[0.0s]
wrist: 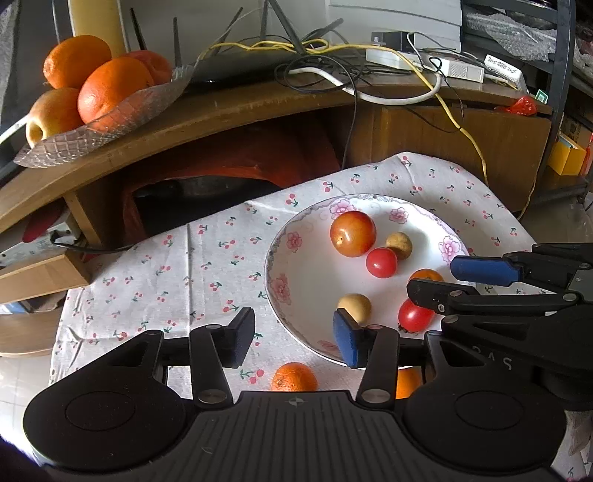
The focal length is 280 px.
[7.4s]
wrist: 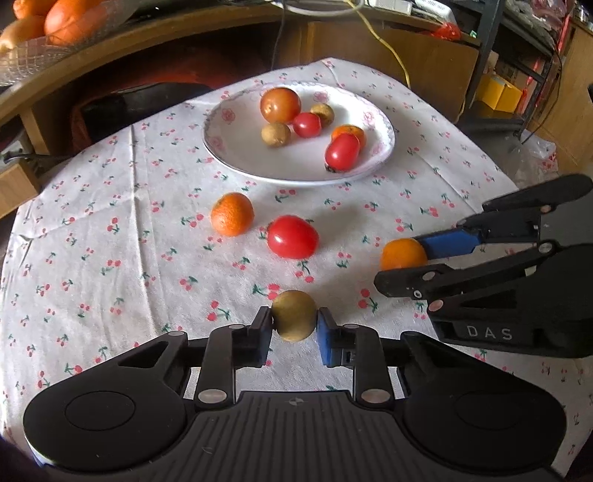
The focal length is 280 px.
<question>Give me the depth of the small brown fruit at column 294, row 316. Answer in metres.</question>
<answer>about 0.142 meters</answer>
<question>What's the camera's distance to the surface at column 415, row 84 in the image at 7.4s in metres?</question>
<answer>about 0.433 meters</answer>
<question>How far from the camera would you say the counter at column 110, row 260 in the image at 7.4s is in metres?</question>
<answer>about 0.189 meters</answer>
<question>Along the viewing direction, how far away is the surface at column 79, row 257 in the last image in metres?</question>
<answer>about 0.187 meters</answer>
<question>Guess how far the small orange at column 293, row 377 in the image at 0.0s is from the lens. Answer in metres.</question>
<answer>about 0.173 meters</answer>
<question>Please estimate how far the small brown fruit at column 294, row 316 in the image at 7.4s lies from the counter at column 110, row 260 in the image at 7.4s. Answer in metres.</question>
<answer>about 0.159 meters</answer>
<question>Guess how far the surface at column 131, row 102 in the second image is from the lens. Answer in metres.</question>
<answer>about 0.325 meters</answer>
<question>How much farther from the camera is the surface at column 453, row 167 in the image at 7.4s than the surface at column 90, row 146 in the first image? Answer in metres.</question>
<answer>0.056 meters</answer>
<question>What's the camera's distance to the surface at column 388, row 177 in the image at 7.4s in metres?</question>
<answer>about 0.250 meters</answer>
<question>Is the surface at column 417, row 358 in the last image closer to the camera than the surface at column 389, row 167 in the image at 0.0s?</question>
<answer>yes</answer>
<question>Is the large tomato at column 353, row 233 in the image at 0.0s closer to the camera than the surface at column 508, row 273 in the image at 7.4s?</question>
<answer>no</answer>
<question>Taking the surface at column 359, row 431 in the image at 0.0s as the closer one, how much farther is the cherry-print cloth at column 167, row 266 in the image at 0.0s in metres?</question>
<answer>about 0.240 meters</answer>
